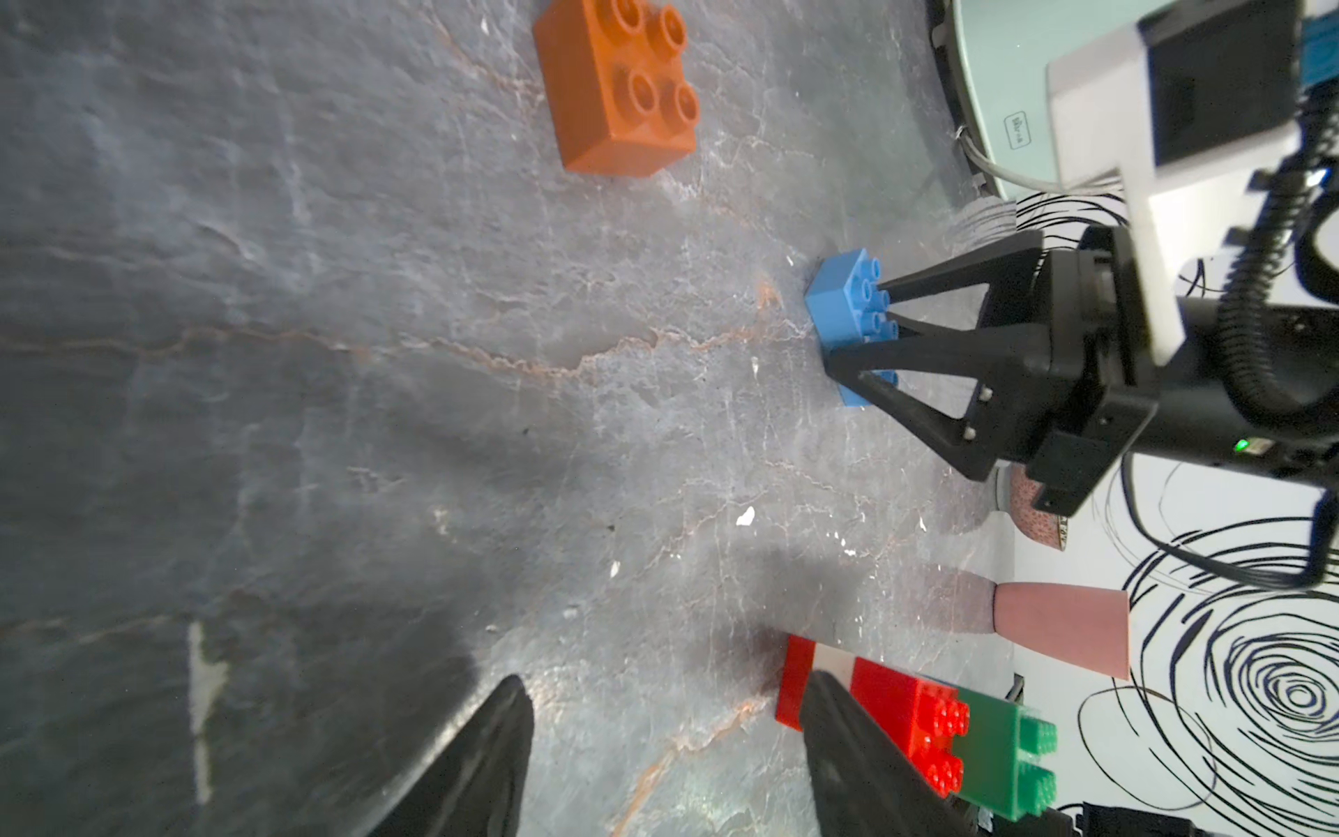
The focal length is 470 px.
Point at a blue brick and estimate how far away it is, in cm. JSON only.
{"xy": [848, 306], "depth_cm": 20.1}
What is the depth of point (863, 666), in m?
0.15
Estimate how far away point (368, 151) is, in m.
0.09
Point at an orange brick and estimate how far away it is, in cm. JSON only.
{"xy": [625, 109], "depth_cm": 10.7}
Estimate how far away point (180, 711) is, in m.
0.07
